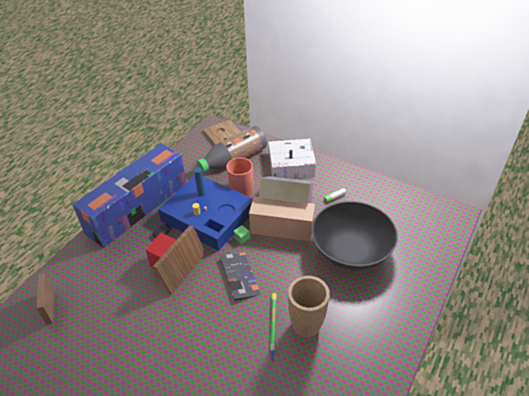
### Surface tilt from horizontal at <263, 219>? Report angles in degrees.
90

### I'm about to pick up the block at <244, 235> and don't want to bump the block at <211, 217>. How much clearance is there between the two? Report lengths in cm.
0.6

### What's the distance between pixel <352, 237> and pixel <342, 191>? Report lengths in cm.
12.2

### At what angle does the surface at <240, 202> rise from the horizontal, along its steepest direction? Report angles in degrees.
0

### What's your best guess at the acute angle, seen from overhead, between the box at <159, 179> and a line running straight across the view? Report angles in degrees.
51

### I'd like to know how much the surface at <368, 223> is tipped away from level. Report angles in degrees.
49

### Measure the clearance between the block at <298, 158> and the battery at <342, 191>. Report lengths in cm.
7.0

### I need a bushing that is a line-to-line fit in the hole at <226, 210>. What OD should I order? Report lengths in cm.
3.7

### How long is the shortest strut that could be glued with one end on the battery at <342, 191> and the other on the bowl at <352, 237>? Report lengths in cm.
6.3

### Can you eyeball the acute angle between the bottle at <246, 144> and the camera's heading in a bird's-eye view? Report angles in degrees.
54

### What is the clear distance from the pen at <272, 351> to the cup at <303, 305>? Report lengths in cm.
2.9

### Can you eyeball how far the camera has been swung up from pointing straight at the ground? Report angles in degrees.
45

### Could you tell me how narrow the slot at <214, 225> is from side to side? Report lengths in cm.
2.0

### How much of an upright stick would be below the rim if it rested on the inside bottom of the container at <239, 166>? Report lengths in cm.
6.8

